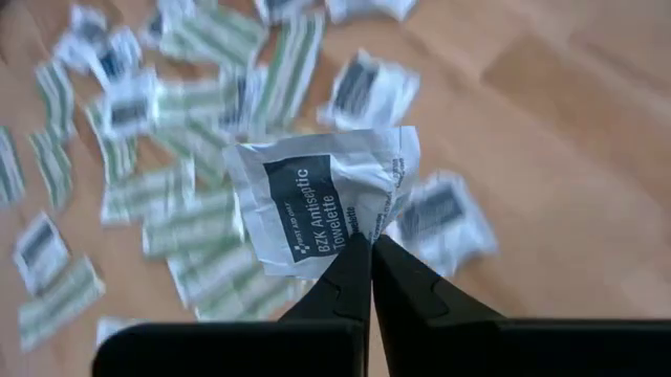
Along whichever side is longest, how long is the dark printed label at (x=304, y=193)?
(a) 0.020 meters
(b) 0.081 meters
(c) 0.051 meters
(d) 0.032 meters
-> d
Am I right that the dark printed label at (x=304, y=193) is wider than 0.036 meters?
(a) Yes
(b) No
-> b
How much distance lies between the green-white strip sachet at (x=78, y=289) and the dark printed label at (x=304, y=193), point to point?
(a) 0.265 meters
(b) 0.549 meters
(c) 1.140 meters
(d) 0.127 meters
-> a
